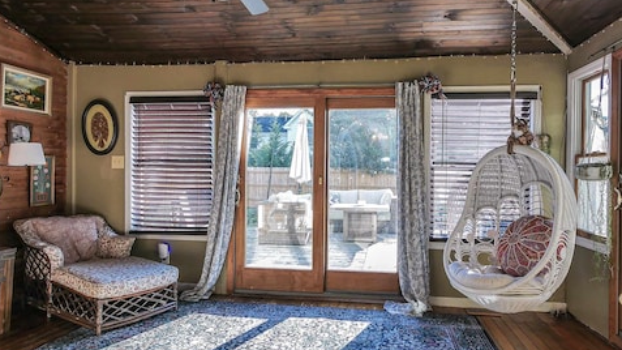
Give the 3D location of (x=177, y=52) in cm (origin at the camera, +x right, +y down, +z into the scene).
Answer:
(-142, -131, 467)

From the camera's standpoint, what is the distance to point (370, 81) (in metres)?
4.37

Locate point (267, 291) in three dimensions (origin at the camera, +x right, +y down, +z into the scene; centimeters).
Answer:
(-46, 128, 461)

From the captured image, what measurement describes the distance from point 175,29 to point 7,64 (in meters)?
1.59

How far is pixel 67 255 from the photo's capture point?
424 cm

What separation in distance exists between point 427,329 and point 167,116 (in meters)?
3.53

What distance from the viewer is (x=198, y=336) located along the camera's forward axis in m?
3.47

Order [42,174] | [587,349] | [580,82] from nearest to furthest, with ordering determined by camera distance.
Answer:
[587,349]
[580,82]
[42,174]

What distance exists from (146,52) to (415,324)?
3.93 metres

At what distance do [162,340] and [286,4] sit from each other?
3020 mm

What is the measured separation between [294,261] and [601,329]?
2.92 m

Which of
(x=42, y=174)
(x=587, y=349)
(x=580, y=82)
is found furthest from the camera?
(x=42, y=174)

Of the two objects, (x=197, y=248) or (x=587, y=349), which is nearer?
(x=587, y=349)

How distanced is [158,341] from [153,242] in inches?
65.4

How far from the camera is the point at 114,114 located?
4.91 meters

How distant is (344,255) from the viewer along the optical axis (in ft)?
14.7

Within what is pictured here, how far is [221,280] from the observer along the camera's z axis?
15.2 feet

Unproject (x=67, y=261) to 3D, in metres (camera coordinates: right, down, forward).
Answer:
(-2.32, 0.83, 4.17)

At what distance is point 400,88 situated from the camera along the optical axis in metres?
4.18

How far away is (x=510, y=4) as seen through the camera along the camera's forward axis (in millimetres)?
3506

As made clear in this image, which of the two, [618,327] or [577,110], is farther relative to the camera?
[577,110]

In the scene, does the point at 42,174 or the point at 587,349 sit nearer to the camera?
the point at 587,349

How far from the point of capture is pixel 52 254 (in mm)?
3857
